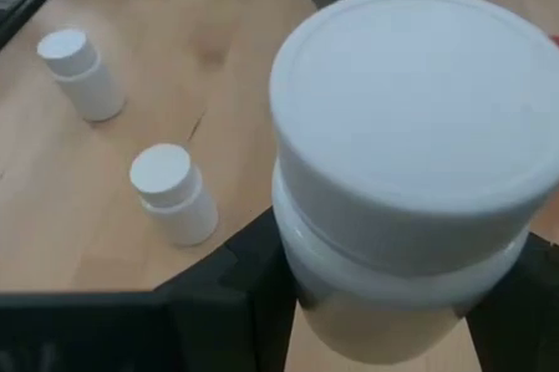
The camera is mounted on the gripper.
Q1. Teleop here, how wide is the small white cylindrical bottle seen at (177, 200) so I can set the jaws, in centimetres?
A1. Something like 3.7 centimetres.

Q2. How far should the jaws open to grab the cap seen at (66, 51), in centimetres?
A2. Something like 3.5 centimetres.

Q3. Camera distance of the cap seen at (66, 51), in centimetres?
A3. Looks like 30.5 centimetres.

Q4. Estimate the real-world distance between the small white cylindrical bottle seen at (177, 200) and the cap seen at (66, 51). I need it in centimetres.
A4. roughly 16.3 centimetres

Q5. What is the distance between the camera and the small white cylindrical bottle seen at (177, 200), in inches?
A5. Somewhere near 9.7 inches.

